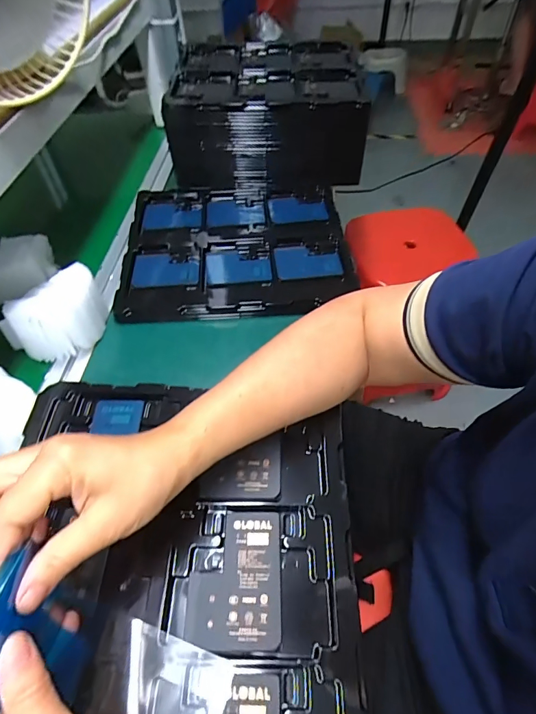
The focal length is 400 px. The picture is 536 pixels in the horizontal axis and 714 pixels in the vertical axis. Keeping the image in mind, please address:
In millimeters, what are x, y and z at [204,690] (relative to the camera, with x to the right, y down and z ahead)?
(-40, 213, 254)

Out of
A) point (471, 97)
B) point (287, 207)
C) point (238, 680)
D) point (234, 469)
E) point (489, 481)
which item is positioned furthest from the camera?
point (471, 97)

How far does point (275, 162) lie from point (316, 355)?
1.480 ft

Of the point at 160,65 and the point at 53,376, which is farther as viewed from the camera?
the point at 160,65

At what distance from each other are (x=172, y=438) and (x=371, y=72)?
2270mm

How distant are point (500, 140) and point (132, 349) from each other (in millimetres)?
1072

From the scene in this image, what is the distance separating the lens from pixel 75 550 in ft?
0.725

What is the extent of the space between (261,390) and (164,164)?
20.70 inches

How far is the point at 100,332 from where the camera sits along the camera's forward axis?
0.489 metres

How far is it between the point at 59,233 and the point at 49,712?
107.1 cm

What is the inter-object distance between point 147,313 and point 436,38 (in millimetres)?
2238

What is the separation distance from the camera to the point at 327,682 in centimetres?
25.2

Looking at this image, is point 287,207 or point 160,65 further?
point 160,65

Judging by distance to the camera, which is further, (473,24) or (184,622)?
(473,24)

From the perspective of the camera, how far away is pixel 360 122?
1.941 feet

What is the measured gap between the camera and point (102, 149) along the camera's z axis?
0.853m

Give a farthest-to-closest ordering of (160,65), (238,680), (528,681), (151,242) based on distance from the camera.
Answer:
(160,65)
(151,242)
(238,680)
(528,681)

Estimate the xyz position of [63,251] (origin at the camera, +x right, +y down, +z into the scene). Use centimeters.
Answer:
(-54.9, -28.2, 106.8)

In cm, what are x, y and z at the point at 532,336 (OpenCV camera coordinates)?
(15.4, -1.2, 23.1)

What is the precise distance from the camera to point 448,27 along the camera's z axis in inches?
69.94

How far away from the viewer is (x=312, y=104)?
586 mm

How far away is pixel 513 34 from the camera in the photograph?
157.9 cm

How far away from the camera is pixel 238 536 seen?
307 millimetres
